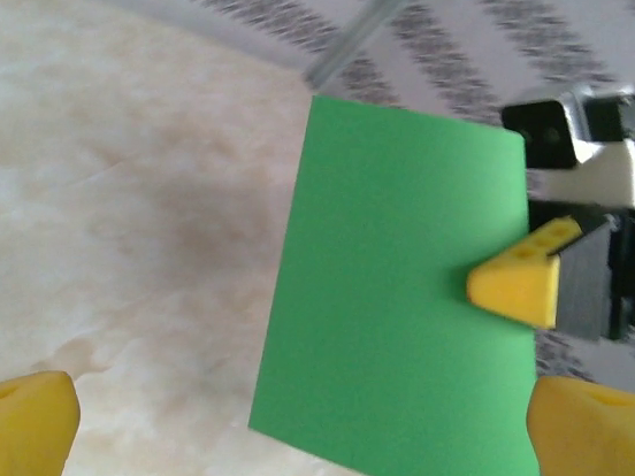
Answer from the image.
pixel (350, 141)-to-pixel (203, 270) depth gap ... 180 millimeters.
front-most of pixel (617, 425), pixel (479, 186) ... Pixel (617, 425).
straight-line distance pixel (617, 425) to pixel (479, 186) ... 160 millimeters.
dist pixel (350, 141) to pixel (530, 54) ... 639 millimeters.
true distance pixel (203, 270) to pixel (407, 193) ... 242 millimeters.
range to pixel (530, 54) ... 722 millimeters.
